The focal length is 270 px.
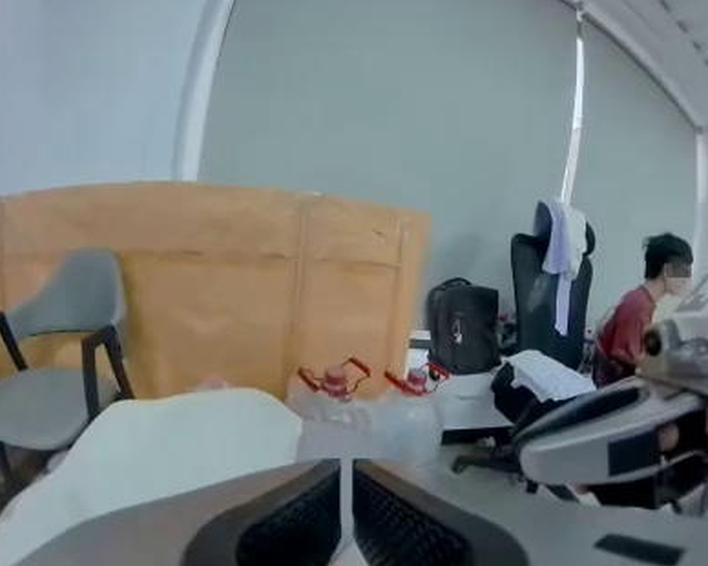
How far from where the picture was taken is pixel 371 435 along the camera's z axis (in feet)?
2.305

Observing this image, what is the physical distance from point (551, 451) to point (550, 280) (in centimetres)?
106.9

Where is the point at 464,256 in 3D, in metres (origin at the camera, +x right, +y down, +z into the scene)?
(0.510, -0.130, 1.234)

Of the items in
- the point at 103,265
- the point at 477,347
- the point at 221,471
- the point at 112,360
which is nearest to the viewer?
the point at 221,471

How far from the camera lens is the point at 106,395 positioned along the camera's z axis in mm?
534

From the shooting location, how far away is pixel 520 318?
2.921 feet

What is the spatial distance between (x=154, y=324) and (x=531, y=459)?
3.375ft

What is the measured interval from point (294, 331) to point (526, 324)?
0.822m

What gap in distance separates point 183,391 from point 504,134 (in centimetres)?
174.4

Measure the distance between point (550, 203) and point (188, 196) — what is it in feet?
4.120

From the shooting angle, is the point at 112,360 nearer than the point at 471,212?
Yes

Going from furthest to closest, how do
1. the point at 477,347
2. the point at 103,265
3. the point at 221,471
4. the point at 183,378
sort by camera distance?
the point at 477,347
the point at 183,378
the point at 103,265
the point at 221,471

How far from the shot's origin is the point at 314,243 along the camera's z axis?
0.855 meters

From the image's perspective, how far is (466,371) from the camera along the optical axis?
1.099 m

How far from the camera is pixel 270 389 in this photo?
2.947 ft

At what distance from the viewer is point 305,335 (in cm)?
89.4

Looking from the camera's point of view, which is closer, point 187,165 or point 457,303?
point 187,165

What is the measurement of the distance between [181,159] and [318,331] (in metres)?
0.756

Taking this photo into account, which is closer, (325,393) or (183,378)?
(325,393)

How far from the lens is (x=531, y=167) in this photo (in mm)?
1211

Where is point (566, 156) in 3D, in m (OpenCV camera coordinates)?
(1.139, -0.716, 1.237)

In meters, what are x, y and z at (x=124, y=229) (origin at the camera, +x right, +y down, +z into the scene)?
(-0.730, -0.194, 0.729)

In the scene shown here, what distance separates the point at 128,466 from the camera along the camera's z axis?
310 millimetres
